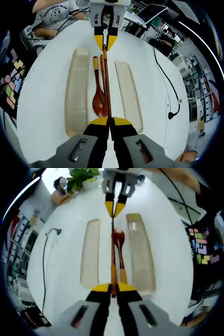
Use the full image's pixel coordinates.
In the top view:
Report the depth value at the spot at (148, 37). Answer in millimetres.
1447 millimetres.
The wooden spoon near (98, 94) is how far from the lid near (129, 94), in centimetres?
9.3 centimetres.
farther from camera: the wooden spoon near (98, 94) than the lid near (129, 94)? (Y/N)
N.
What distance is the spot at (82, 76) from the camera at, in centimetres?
18.6 centimetres.
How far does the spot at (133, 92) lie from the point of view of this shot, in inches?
8.8 inches.
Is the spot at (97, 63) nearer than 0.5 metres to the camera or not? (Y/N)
Y.
